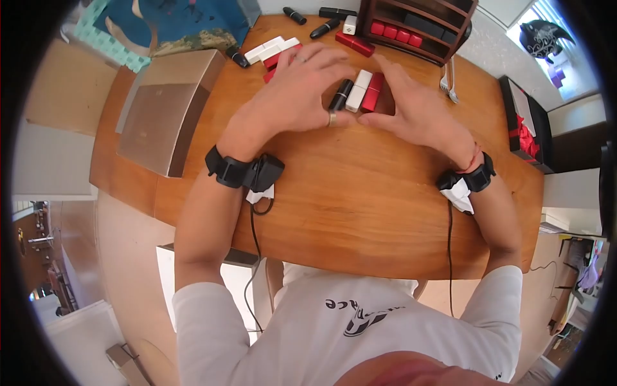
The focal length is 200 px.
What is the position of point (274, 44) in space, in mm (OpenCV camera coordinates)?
(-75, -270, 279)

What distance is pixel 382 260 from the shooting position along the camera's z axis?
0.950 ft

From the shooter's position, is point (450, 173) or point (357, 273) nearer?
point (450, 173)

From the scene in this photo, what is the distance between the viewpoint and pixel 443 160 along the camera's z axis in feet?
0.933

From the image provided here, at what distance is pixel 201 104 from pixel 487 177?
19.17 inches

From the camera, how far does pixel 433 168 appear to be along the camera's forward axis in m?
0.285

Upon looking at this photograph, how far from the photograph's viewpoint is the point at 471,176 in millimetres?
214

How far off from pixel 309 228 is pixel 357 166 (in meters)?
0.117

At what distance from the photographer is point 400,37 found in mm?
231

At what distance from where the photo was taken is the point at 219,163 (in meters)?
0.207

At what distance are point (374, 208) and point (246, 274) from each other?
410 millimetres

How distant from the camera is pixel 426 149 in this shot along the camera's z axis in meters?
0.286

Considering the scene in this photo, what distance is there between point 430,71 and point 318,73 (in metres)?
0.254

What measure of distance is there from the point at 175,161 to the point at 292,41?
297 millimetres

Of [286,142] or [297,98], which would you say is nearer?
[297,98]

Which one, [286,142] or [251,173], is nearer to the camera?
[251,173]

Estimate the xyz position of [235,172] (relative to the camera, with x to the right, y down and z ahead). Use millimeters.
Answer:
(-95, -24, 220)

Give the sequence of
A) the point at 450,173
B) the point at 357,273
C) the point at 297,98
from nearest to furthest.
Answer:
the point at 297,98 < the point at 450,173 < the point at 357,273

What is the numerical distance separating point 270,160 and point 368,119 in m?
0.155

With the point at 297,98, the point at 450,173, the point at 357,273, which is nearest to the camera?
the point at 297,98

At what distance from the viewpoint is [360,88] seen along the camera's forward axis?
0.270 metres

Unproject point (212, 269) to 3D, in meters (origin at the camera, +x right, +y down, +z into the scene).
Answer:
(-0.151, 0.112, 0.244)

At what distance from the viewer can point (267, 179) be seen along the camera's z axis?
0.251 m
